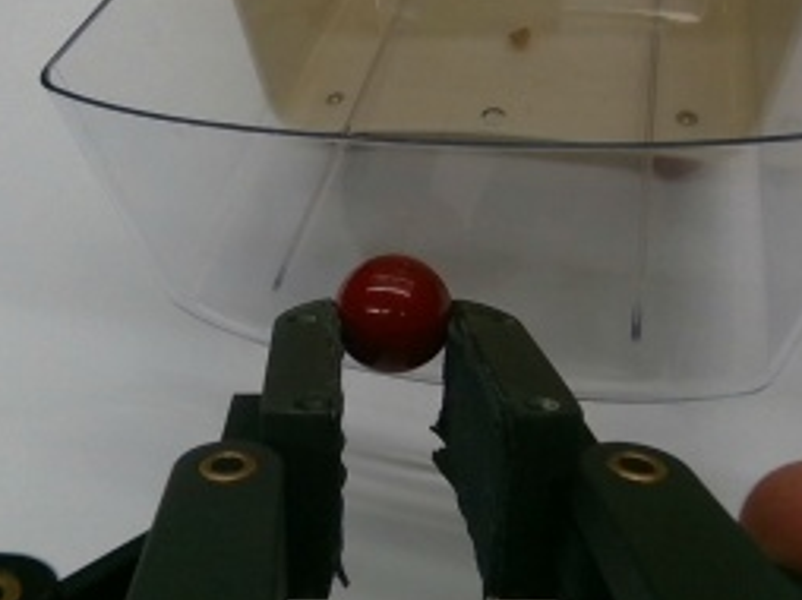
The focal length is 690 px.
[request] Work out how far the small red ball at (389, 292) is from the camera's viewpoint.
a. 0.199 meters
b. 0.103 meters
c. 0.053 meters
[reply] b.
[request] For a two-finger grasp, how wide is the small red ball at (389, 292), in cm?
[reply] 1.7 centimeters
